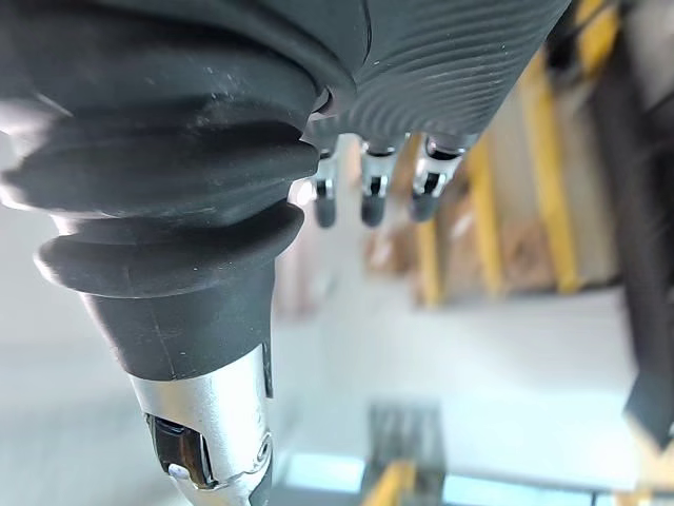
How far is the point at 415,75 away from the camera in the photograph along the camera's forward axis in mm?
73

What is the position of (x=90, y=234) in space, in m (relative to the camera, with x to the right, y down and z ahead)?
(-0.042, -0.005, 0.056)

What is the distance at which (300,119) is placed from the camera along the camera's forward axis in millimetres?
61

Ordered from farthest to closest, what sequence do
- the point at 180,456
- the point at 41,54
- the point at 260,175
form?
the point at 180,456 → the point at 260,175 → the point at 41,54

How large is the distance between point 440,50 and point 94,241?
7.6 centimetres

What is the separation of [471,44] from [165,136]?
6.2 cm

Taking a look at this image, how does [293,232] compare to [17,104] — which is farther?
[293,232]

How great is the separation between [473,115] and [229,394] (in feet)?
0.324

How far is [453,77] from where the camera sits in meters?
0.075

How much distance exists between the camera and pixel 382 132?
0.104m

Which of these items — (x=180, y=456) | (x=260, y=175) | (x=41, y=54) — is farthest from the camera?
(x=180, y=456)

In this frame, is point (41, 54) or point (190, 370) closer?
point (41, 54)

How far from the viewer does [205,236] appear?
0.060 m

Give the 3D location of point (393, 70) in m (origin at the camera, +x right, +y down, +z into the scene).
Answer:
(0.014, -0.043, 0.070)

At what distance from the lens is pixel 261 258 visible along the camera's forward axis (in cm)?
6.6

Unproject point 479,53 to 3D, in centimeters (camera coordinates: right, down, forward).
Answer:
(3.2, -4.5, 6.8)

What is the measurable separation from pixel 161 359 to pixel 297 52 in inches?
2.63

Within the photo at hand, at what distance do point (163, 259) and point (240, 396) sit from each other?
0.044m

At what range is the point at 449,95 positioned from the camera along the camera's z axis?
0.266 feet

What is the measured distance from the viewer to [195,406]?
0.078 metres

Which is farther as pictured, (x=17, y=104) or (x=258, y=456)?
(x=258, y=456)

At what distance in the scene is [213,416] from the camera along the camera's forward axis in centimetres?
8.0
